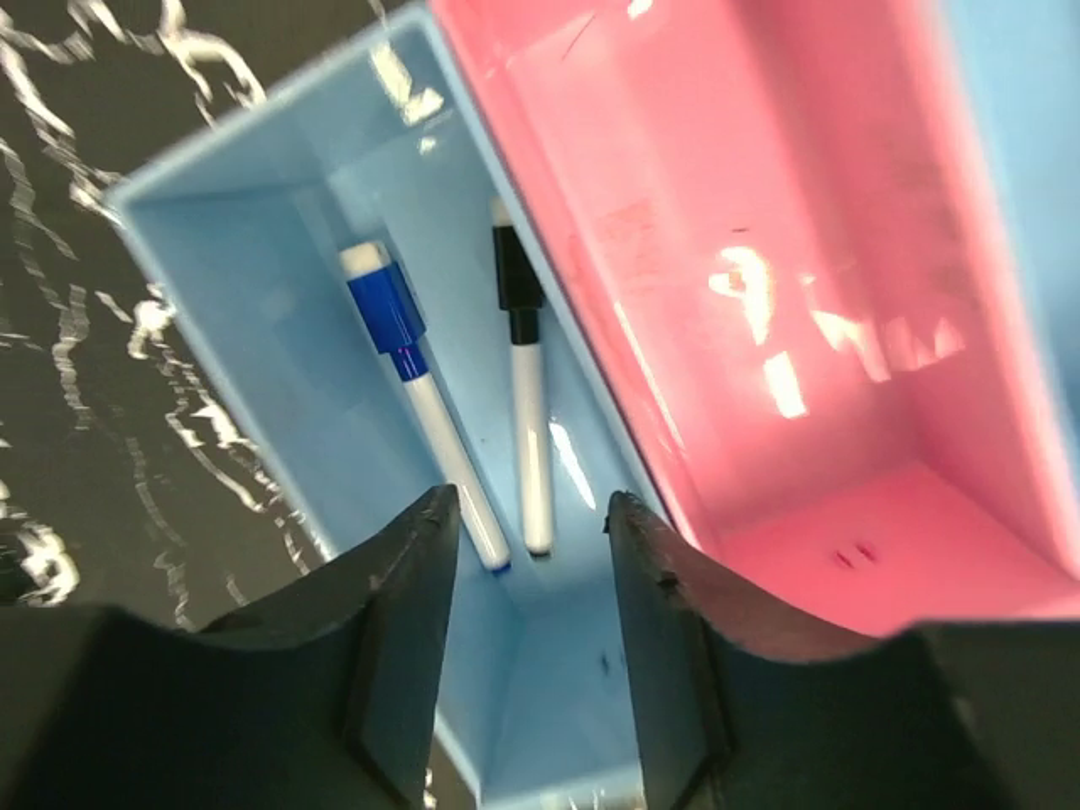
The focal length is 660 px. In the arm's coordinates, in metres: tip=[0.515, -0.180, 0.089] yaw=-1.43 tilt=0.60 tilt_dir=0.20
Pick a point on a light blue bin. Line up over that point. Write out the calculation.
Light blue bin: pixel (358, 152)
Spot straight below the gripper: (543, 428)
Offset right in the image ~ -0.051 m
Offset up in the image ~ 0.079 m
Image right, in the arm's axes = (cos(yaw), sin(yaw)) = (cos(-1.43), sin(-1.43)) = (0.140, -0.990)
Image up, in the arm's axes = (-sin(yaw), cos(yaw)) = (0.990, 0.140)
Move = offset right * image right + offset up * image up = -0.051 * (0.140, -0.990) + 0.079 * (0.990, 0.140) = (0.071, 0.062) m
New position = tip + move = (0.515, -0.180) + (0.071, 0.062) = (0.586, -0.118) m
Length of the move = sqrt(0.071**2 + 0.062**2) = 0.094 m
Lined up before moving (within 0.02 m)? 0.094 >= 0.02, so no
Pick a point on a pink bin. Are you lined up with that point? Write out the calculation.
Pink bin: pixel (751, 178)
Spot straight below the gripper: (543, 428)
Offset right in the image ~ 0.057 m
Offset up in the image ~ 0.074 m
Image right, in the arm's axes = (cos(yaw), sin(yaw)) = (cos(-1.43), sin(-1.43)) = (0.140, -0.990)
Image up, in the arm's axes = (-sin(yaw), cos(yaw)) = (0.990, 0.140)
Move = offset right * image right + offset up * image up = 0.057 * (0.140, -0.990) + 0.074 * (0.990, 0.140) = (0.081, -0.046) m
New position = tip + move = (0.515, -0.180) + (0.081, -0.046) = (0.596, -0.226) m
Length of the move = sqrt(0.081**2 + (-0.046)**2) = 0.093 m
Lined up (within 0.02 m)? 0.093 >= 0.02, so no
